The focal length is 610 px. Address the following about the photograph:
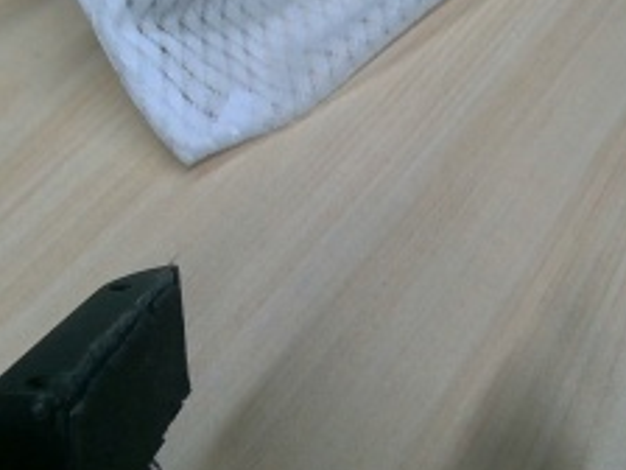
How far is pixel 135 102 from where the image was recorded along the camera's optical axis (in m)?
0.148

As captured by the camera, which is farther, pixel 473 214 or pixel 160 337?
pixel 473 214

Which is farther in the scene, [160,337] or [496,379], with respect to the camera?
[496,379]

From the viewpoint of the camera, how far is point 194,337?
12.7 cm

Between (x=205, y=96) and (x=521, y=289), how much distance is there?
8.8cm

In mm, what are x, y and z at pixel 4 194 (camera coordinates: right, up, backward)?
(-70, 9, -146)

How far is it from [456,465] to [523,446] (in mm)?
14

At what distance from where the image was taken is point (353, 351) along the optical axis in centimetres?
12.4

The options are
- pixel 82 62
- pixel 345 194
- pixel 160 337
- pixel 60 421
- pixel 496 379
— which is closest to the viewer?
pixel 60 421

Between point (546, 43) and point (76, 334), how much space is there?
0.471ft

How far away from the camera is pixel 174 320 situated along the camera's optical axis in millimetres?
91

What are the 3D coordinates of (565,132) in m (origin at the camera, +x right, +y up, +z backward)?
(0.064, 0.026, -0.149)

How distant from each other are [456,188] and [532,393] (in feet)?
0.165

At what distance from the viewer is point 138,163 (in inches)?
5.86

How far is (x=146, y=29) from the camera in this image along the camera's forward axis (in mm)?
153

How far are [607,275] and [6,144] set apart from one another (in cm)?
14.4

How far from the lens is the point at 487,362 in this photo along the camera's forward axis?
121mm

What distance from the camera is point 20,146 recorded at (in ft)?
0.501

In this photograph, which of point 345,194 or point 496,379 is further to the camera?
point 345,194

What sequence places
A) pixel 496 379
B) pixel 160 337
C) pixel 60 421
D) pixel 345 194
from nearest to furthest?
pixel 60 421, pixel 160 337, pixel 496 379, pixel 345 194

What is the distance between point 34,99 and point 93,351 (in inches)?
4.31

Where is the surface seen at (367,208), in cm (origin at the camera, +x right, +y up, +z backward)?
(1.3, 0.6, -14.0)

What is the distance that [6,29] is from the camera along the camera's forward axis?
0.564 feet
